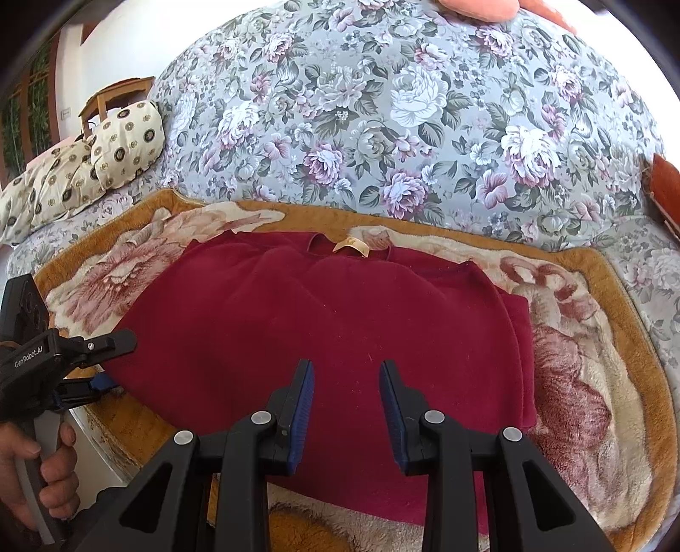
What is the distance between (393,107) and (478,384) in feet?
1.506

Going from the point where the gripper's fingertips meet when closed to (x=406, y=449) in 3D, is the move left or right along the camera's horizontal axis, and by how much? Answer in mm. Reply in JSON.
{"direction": "right", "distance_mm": 18}

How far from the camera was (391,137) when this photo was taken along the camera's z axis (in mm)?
388

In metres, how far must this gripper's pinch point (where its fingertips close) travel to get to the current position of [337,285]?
0.125

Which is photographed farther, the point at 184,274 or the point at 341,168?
the point at 341,168

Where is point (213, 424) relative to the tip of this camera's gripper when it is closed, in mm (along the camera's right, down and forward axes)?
(-91, 50, 24)

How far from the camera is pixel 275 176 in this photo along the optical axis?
18.65 inches

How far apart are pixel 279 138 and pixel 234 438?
1.762ft

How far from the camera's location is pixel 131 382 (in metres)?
0.175

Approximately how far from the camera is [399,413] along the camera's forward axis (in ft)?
0.268

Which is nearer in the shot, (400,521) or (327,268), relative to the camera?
(400,521)

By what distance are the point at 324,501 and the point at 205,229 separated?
17.71 inches

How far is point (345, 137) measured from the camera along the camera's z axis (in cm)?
40.7

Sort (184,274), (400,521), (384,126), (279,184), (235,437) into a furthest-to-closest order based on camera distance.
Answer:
(279,184), (384,126), (184,274), (400,521), (235,437)

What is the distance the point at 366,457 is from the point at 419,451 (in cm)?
8.4

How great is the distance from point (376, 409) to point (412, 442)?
94mm

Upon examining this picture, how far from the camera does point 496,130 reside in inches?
12.84

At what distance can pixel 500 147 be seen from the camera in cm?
33.4

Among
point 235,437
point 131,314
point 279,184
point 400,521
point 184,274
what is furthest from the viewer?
point 279,184

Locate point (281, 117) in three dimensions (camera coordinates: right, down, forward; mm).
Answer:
(-124, -381, 434)

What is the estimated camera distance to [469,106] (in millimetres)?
328

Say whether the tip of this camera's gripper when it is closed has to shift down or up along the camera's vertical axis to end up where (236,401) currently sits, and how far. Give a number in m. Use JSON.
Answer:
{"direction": "down", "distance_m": 0.035}

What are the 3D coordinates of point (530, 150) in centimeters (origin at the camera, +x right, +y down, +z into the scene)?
(33.0, -26.6, 31.3)

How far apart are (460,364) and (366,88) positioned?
0.488 meters

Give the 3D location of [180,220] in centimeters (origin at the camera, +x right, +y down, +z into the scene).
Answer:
(-33.3, -16.8, 44.9)

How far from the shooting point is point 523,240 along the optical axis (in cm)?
37.4

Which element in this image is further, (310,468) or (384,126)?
(384,126)
